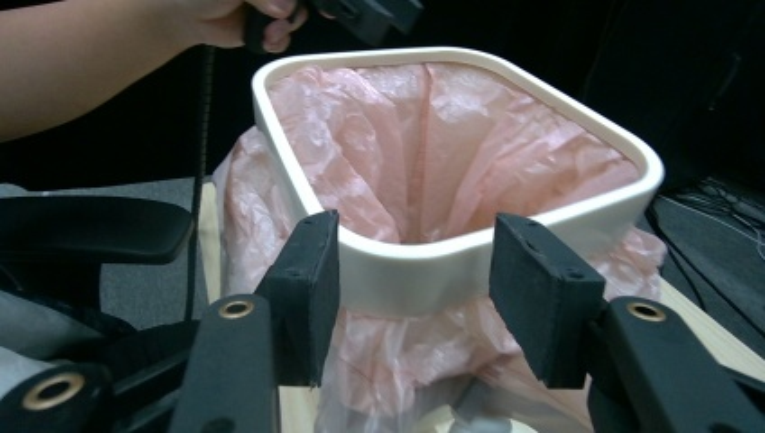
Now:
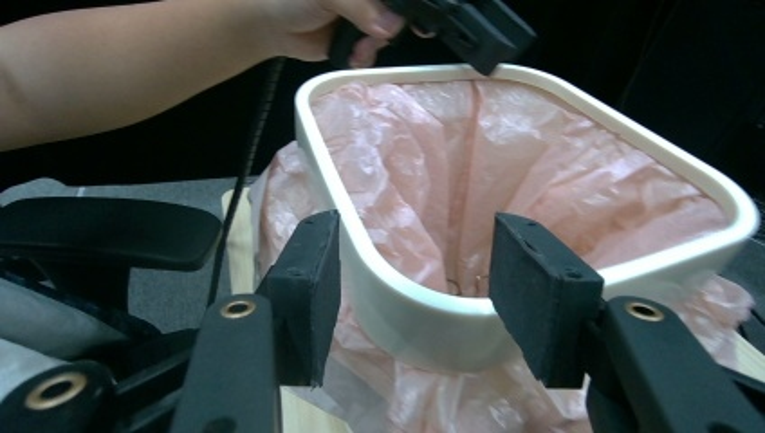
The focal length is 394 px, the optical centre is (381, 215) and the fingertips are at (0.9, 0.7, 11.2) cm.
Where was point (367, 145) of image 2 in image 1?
[317, 120]
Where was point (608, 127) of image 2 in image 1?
[546, 101]
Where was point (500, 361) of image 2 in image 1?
[444, 307]
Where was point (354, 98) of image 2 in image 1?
[309, 80]
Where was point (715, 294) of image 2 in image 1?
[635, 245]
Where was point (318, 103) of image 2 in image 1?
[275, 87]
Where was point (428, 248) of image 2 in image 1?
[381, 215]
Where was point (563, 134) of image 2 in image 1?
[508, 110]
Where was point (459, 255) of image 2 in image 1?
[420, 230]
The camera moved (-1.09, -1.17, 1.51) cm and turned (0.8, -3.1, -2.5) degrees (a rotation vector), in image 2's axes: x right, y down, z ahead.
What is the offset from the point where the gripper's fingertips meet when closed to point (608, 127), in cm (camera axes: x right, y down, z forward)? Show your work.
Same point in image 1: (546, 101)
Lens distortion: small
Without the rotation = (546, 101) rotated by (-0.8, 3.1, 2.5) degrees = (576, 112)
Parallax in x = 576 - 608 = -32 px
Pixels from centre = 576 - 381 = 195 px
Depth = (focal length * move right - pixels from centre * move ahead) / parallax = (394 * (-1.09) - 195 * 1.51) / (-32) = (-429.46 - 294.45) / (-32) = -723.91 / (-32) = 22.6 cm
Right of the camera: about 13.2 cm
Down from the camera: about -5.1 cm
Offset = (right, down, depth) - fingertips = (13.2, -5.1, 22.6) - (0.9, 0.7, 11.2) = (12.3, -5.8, 11.4) cm
Between the fingers? no
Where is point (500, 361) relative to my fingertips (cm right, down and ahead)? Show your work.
Same point in image 1: (444, 307)
Lens distortion: small
Without the rotation = (444, 307) rotated by (-0.8, 3.1, 2.5) degrees = (462, 317)
Parallax in y = 317 - 361 = -44 px
Pixels from centre = 317 - 215 = 102 px
Depth = (focal length * move down - pixels from centre * move ahead) / parallax = (394 * (-1.17) - 102 * 1.51) / (-44) = (-460.98 - 154.02) / (-44) = -615 / (-44) = 14.0 cm
Right of the camera = (x - centre x) * depth / focal length = (500 - 381) * 14.0 / 394 = 4.2 cm
Down from the camera = (y - centre y) * depth / focal length = (361 - 215) * 14.0 / 394 = 5.2 cm
Offset = (right, down, depth) - fingertips = (4.2, 5.2, 14.0) - (0.9, 0.7, 11.2) = (3.3, 4.5, 2.8) cm
Between the fingers? no
